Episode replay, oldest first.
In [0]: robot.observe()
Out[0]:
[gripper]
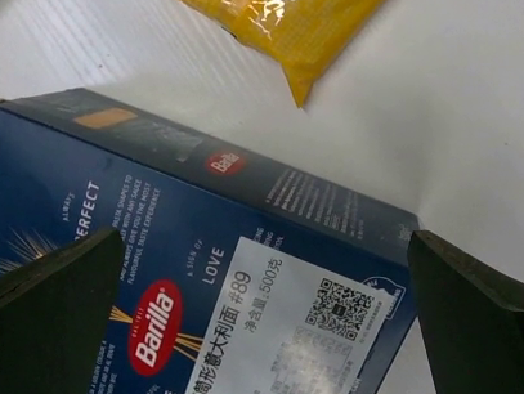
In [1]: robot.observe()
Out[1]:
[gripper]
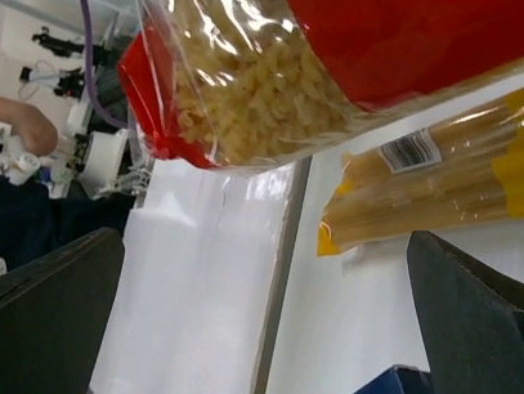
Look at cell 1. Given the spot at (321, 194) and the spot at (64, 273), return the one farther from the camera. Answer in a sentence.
The spot at (321, 194) is the more distant one.
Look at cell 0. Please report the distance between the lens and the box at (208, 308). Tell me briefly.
Looks like 21.3 cm.
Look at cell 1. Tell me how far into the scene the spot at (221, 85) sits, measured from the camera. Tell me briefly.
Around 16.9 cm.
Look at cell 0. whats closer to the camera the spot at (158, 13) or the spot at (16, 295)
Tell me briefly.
Closer: the spot at (16, 295)
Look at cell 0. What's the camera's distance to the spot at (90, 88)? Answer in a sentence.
It's 27.6 cm away.
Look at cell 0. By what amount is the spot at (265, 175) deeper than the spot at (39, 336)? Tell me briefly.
Approximately 13.1 cm.
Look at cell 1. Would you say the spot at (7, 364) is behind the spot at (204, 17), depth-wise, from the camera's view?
Nope
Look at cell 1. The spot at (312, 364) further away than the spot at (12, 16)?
Nope
